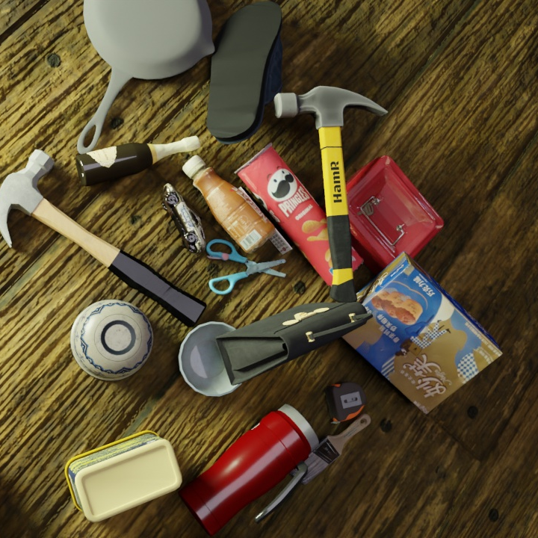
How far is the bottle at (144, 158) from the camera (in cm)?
100.2
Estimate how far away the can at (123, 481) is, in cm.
90.2
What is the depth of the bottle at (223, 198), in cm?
103.0
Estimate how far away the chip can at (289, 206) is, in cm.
106.0
